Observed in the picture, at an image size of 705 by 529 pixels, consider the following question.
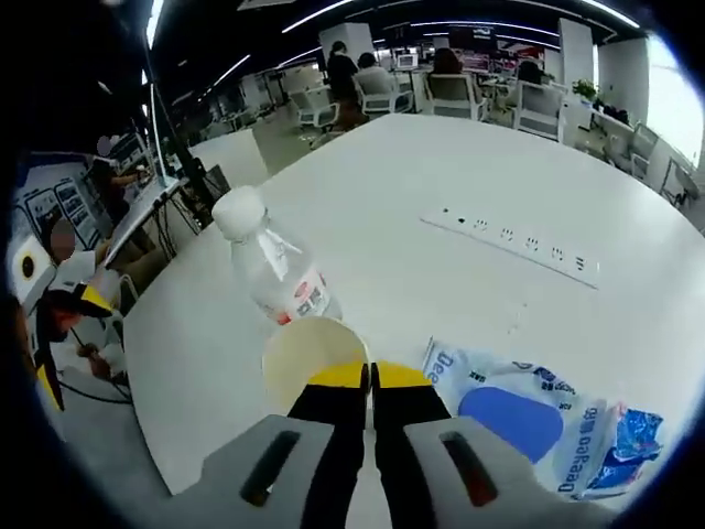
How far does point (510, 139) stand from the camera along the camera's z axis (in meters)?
0.53

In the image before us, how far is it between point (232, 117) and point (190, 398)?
5409 millimetres

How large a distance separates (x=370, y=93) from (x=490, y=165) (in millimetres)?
2627

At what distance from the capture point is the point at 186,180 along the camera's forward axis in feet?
1.48

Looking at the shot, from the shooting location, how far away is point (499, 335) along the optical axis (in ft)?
0.66

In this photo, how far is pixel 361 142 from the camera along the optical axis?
2.060 ft

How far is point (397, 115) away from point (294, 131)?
12.051 feet

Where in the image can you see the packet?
(540, 424)

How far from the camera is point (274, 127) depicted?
13.285ft

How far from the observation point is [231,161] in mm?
1556

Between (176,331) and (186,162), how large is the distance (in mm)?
459

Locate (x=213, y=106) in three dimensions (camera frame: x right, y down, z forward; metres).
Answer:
(-3.182, -3.138, 3.319)

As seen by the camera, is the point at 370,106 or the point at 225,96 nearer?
the point at 370,106

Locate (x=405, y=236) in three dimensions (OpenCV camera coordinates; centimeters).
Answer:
(5.7, -2.8, 32.4)

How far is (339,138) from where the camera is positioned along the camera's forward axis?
70.6 centimetres

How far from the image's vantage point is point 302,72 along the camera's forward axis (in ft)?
12.48

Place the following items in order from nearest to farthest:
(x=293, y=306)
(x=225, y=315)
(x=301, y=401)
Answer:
1. (x=301, y=401)
2. (x=293, y=306)
3. (x=225, y=315)

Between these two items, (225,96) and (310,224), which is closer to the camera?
(310,224)
